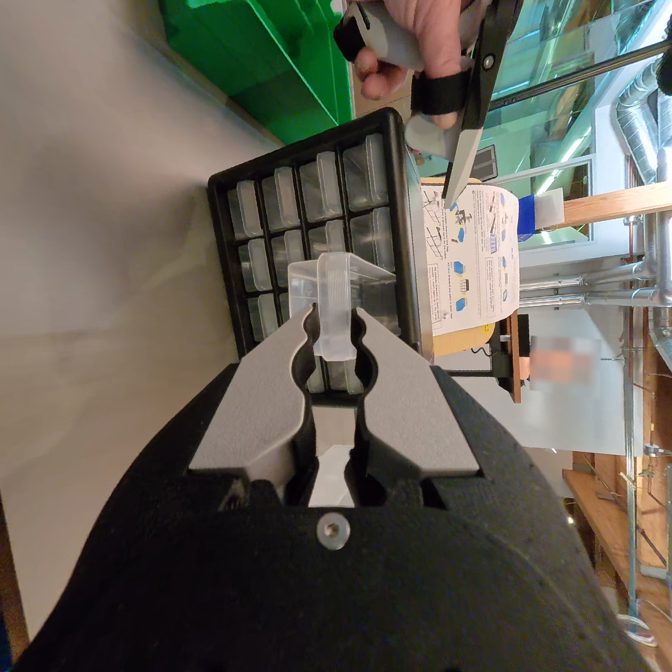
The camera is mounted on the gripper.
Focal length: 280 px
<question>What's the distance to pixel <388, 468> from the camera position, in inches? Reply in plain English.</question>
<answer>The z-distance from the camera to pixel <388, 468> is 3 inches.</answer>
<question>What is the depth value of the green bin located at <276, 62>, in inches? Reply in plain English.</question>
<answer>The green bin located at <276, 62> lies at roughly 12 inches from the camera.</answer>
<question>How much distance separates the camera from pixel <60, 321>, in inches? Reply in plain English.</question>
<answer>In this image, the depth of pixel <60, 321> is roughly 8 inches.</answer>
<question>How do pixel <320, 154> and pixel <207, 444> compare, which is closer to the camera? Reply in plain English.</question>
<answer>Weighing pixel <320, 154> against pixel <207, 444> for camera distance, the nearer is pixel <207, 444>.</answer>
